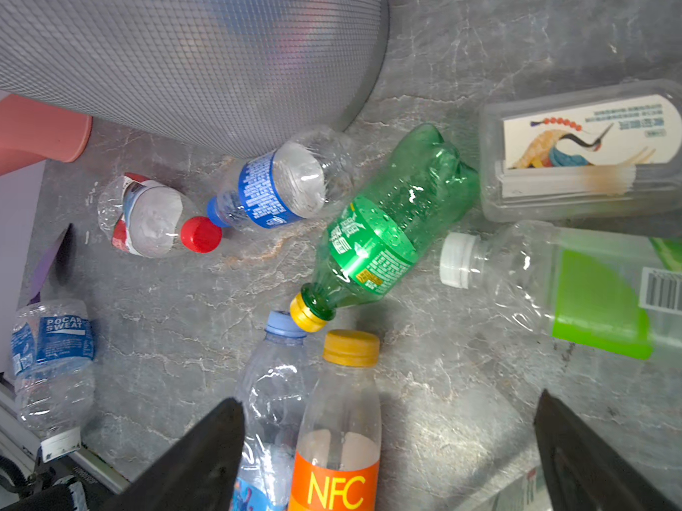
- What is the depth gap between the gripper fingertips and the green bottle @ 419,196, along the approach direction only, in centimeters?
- 13.2 centimeters.
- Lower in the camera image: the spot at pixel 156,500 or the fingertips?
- The spot at pixel 156,500.
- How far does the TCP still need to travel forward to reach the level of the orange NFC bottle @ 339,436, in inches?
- 2.9 inches.
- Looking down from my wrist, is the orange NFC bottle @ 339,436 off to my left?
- Yes.
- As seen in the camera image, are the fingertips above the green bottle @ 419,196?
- No.
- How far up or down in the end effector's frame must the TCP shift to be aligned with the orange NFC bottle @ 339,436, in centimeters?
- Down: 12.3 centimeters.
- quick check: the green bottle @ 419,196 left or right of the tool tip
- Right.
